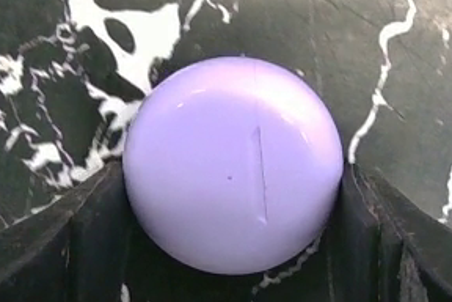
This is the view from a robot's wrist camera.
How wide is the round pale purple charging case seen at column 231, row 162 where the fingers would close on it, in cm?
4.6cm
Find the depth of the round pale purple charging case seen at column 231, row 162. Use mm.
128mm
